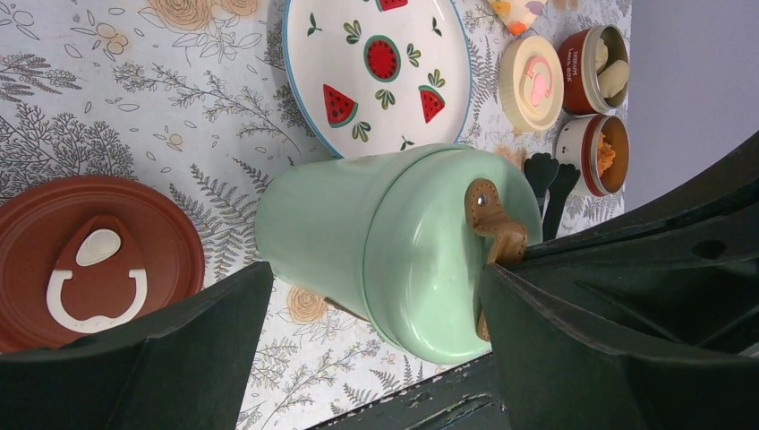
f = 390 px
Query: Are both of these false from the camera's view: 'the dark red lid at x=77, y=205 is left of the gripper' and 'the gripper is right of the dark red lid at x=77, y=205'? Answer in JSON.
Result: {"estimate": "no"}
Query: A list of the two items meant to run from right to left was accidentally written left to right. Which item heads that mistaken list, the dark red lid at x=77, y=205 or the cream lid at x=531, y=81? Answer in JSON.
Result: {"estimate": "the dark red lid"}
